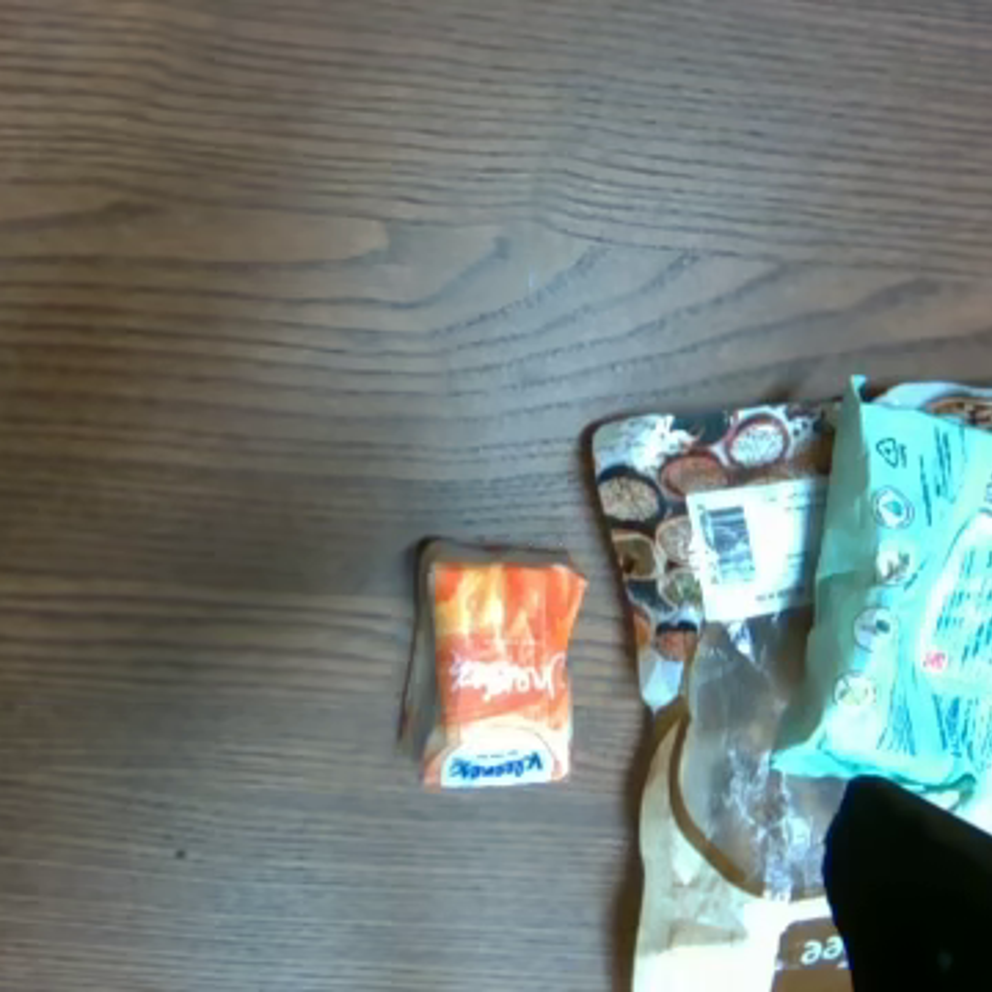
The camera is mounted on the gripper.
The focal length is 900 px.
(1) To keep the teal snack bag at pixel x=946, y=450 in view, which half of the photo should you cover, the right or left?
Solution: left
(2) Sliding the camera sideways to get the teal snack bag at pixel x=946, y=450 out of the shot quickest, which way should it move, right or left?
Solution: left
